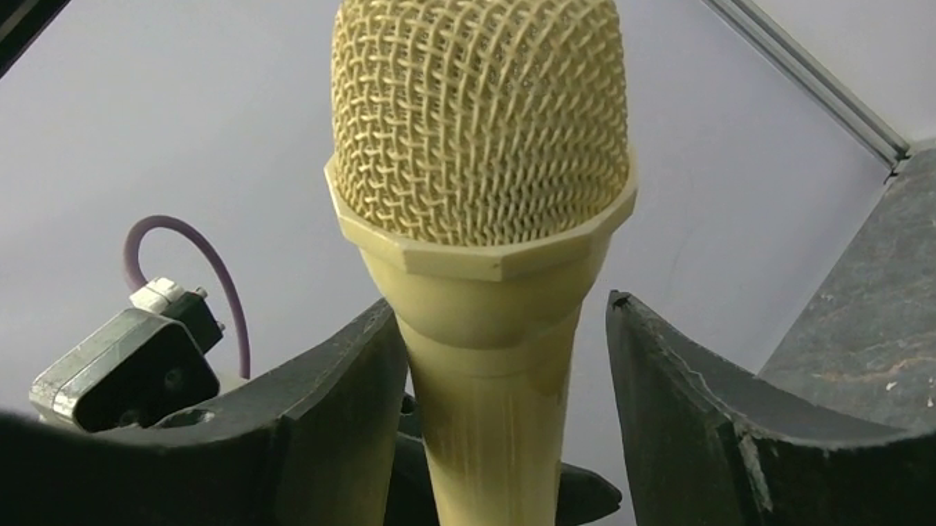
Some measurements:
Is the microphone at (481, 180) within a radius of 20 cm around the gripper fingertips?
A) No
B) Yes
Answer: B)
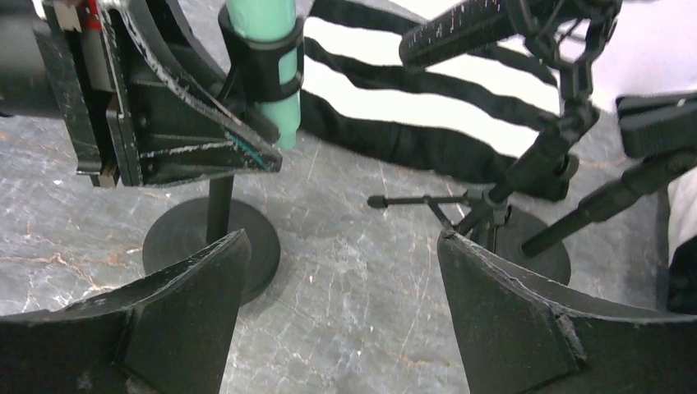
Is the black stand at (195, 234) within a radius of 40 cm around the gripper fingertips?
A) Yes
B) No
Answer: A)
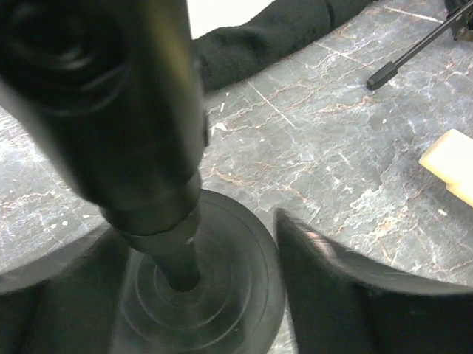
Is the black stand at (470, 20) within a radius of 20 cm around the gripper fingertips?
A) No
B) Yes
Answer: A)
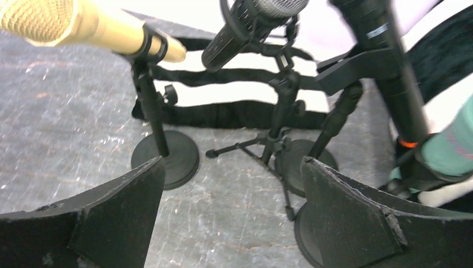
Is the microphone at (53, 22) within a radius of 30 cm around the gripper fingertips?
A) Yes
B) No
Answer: A)
